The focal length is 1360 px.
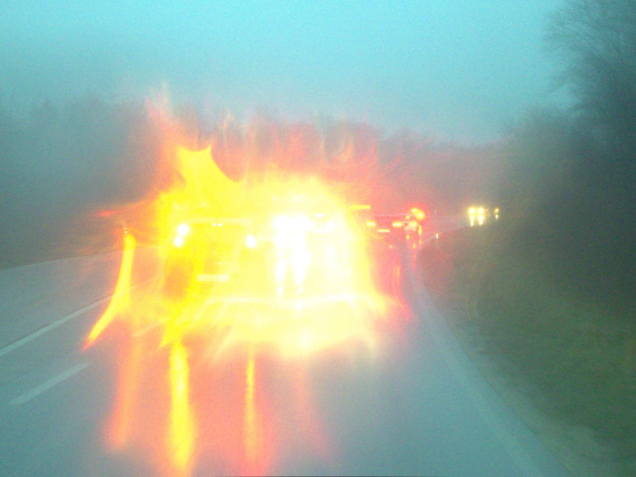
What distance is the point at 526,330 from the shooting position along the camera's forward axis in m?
17.8

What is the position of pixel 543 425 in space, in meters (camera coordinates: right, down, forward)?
(1.72, 1.41, 10.36)

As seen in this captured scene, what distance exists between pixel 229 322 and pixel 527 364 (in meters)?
7.33

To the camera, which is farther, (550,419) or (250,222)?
(250,222)

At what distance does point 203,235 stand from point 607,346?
7.37m

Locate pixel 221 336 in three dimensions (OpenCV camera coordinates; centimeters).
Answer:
(-148, 150, 2095)

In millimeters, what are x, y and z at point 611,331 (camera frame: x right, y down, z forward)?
(3884, 1224, 18019)

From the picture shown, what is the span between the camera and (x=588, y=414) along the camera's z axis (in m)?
11.2

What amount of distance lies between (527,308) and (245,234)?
5144 mm

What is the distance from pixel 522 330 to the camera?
18.4 meters

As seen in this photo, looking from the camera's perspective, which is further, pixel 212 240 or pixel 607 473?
pixel 212 240

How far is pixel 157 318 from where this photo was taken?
20874mm

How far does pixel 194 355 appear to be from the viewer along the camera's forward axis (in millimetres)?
20929

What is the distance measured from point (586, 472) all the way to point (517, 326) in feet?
31.7

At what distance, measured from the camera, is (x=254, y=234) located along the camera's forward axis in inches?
834

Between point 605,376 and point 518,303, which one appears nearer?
point 605,376

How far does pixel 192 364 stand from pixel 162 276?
145cm

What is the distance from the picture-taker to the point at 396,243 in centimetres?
5717

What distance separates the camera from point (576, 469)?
8.66m

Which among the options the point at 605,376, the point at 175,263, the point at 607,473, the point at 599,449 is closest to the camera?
the point at 607,473

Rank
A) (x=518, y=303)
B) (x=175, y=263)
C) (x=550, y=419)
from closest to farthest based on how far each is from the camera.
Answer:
(x=550, y=419), (x=175, y=263), (x=518, y=303)

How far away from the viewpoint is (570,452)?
31.1 ft

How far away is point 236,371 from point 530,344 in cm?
587
